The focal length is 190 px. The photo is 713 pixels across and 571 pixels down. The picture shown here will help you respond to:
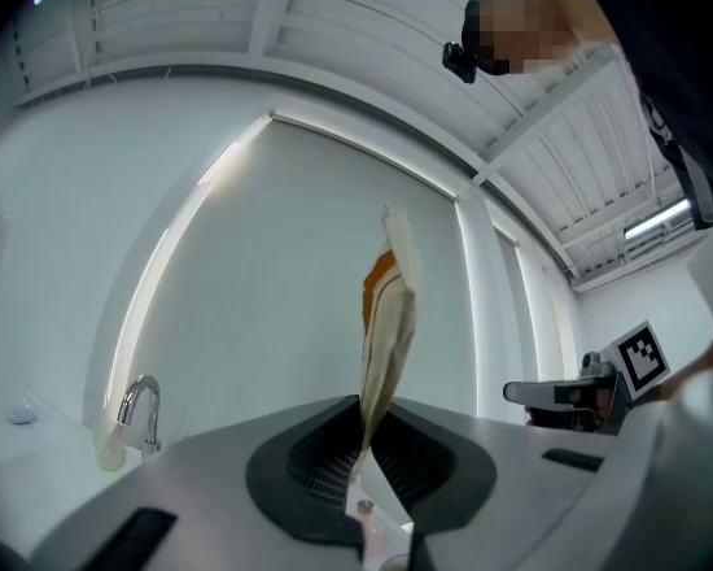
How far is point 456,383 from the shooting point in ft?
2.887

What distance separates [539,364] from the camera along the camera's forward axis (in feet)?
4.358

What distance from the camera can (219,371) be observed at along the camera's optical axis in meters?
0.529

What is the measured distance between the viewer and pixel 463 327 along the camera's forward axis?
3.445 ft

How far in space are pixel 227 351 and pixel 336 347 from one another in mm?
385

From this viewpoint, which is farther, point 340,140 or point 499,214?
point 499,214

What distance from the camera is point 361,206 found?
107.2 centimetres

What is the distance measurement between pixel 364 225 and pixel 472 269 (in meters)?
0.843

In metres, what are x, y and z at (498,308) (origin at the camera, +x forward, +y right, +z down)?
(1.020, 0.862, 0.126)

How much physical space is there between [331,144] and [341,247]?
869 mm

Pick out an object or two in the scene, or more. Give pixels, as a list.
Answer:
- toothbrush (386, 334)

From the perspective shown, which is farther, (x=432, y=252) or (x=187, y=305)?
(x=432, y=252)

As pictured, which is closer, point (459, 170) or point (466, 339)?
point (466, 339)

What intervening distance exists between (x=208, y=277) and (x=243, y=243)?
19.1 centimetres

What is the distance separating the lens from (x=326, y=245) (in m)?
0.878

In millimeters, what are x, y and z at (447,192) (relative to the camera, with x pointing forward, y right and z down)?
(1556, 793, -831)

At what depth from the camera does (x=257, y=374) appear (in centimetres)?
57.4

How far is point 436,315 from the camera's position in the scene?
39.01 inches
